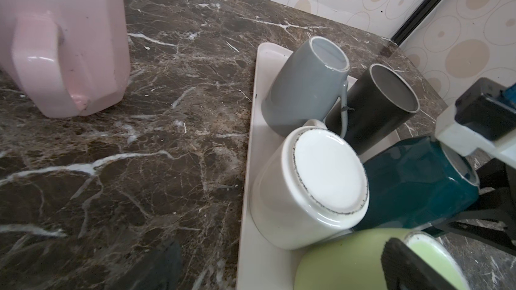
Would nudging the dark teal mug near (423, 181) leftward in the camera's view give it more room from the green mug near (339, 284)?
no
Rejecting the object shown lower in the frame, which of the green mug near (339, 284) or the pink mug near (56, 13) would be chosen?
the pink mug
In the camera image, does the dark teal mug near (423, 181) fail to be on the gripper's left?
yes
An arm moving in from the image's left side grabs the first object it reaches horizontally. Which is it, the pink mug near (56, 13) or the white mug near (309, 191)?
the pink mug
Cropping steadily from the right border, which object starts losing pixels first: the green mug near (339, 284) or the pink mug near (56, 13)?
the green mug
